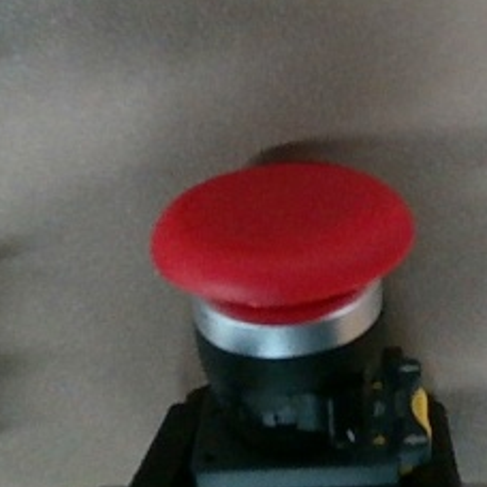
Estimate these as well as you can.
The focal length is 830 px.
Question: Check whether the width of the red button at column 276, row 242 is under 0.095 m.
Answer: yep

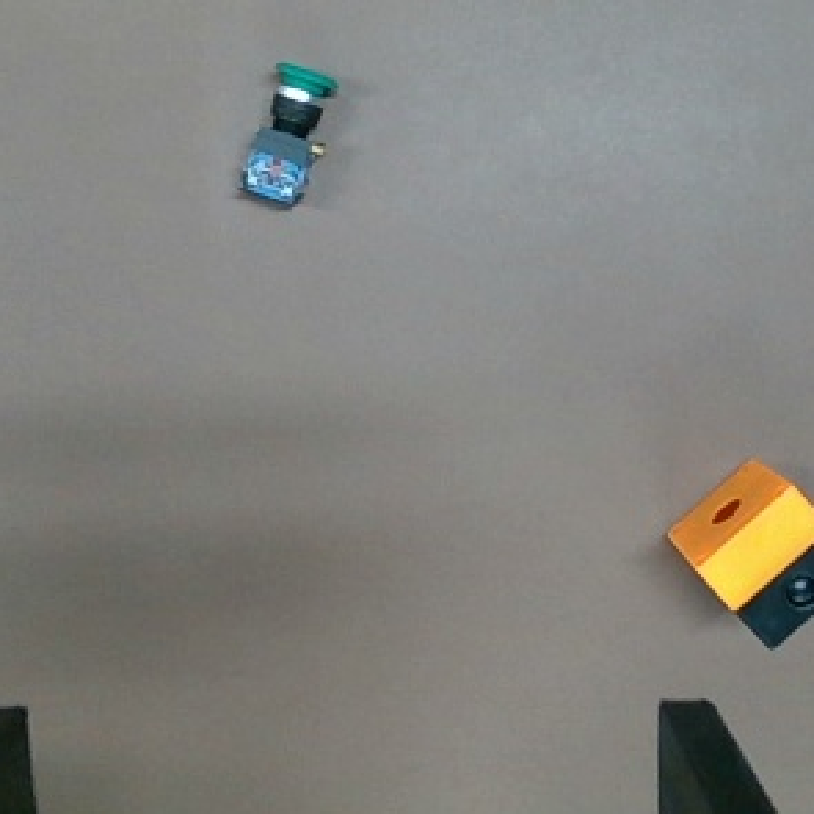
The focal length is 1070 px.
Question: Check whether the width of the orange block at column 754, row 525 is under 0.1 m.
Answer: yep

